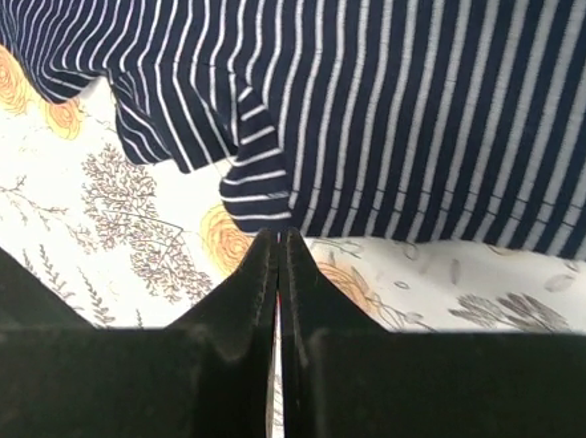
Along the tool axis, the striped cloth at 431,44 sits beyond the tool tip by 3.5 cm.
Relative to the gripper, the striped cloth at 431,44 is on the right.
